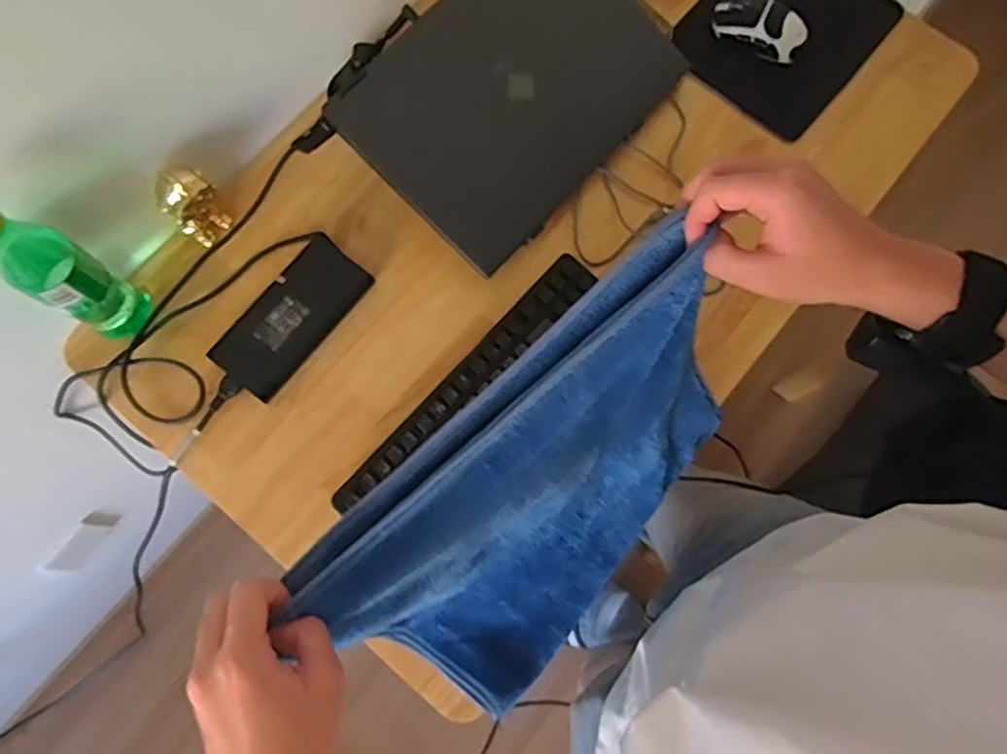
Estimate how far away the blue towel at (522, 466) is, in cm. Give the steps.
Endpoints: (714, 233), (330, 638)
True size ≈ 45.0 cm
Size in the image = √((714 - 330)² + (638 - 233)²) = 558 px
Focal length ≈ 680 px
Distance = focal length × true size / size in the image = 680 × 45.0 / 558 = 54.8 cm
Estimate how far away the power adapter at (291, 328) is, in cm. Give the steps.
Endpoints: (349, 257), (223, 395)
True size ≈ 20.9 cm
Size in the image = √((349 - 223)² + (395 - 257)²) = 187 px
Distance = focal length × true size / size in the image = 680 × 20.9 / 187 = 76.0 cm
